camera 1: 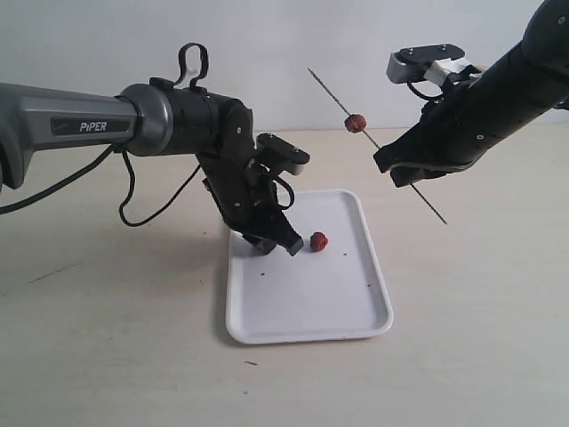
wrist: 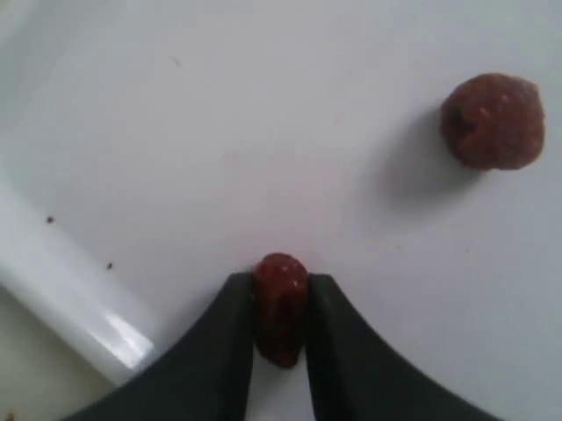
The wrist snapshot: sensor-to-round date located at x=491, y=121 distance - 10 centimetres
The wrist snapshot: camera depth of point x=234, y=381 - 8 centimetres
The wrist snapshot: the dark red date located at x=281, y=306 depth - 11 centimetres
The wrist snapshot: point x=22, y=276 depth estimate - 13 centimetres
